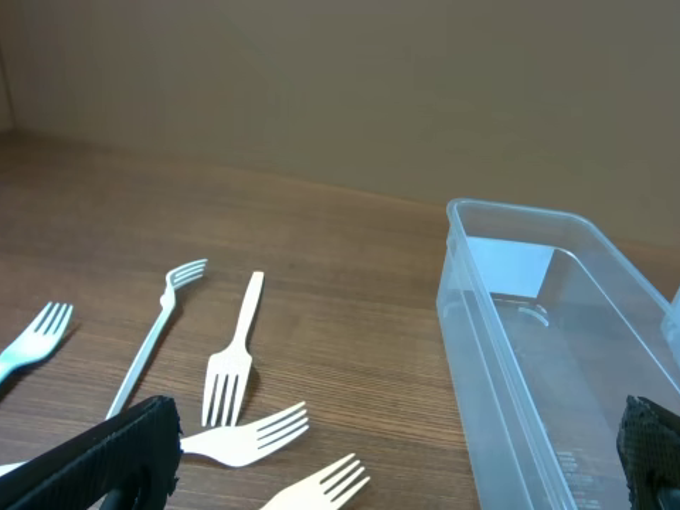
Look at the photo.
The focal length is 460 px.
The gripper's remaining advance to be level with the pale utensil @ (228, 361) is 0.182 metres.
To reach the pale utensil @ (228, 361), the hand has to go left.
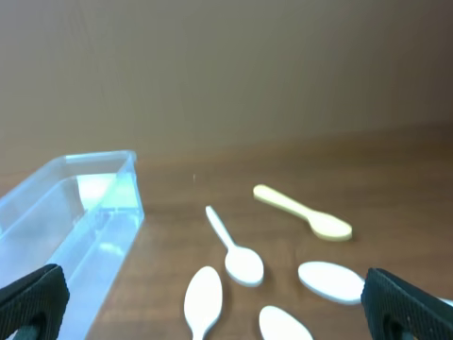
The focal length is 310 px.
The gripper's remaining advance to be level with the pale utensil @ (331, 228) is 0.232 metres.
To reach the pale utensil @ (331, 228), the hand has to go right.
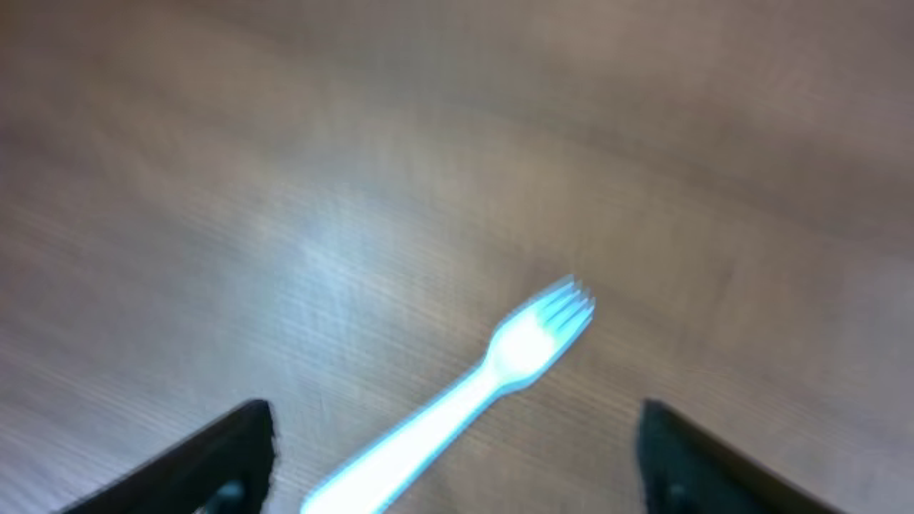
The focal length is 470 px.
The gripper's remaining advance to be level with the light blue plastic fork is 0.117 metres.
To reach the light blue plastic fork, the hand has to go right.
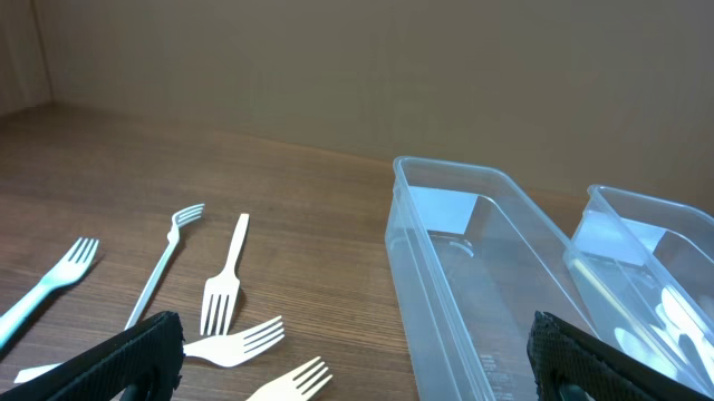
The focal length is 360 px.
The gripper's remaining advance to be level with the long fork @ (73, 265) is 0.182 metres.
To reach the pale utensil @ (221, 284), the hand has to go left.
